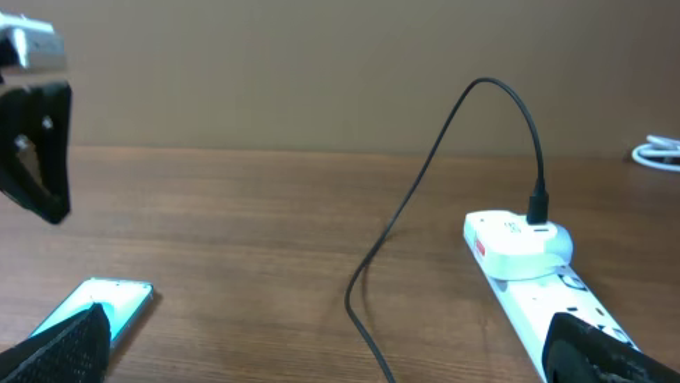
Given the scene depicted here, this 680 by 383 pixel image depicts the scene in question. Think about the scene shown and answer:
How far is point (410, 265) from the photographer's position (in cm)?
41.8

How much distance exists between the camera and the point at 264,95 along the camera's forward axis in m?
0.62

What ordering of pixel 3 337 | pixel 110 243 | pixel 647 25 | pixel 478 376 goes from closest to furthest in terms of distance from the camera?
pixel 478 376, pixel 3 337, pixel 110 243, pixel 647 25

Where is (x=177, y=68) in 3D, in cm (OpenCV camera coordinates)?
(-22.7, -17.1, 61.6)

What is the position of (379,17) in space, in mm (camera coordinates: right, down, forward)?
(50, -220, 560)

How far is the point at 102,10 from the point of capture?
58.5cm

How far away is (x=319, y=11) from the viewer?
56.2 centimetres

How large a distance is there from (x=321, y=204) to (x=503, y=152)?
0.28 m

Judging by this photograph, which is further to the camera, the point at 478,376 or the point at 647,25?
the point at 647,25

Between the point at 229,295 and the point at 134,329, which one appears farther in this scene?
the point at 229,295

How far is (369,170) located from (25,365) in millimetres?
530

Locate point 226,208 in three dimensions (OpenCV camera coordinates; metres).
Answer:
(-0.129, 0.019, 0.510)

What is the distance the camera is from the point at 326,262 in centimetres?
42.3

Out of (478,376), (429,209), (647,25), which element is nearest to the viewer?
(478,376)

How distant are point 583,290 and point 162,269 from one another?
35.4 centimetres

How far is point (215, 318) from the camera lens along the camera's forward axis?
1.181 ft

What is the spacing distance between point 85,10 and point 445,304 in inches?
23.09

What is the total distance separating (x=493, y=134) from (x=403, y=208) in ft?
0.68

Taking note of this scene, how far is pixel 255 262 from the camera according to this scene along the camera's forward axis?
1.389 ft

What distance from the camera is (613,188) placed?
0.54 meters

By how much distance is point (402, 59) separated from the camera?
1.913 feet

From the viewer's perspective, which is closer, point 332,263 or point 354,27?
point 332,263

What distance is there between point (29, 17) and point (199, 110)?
0.26m
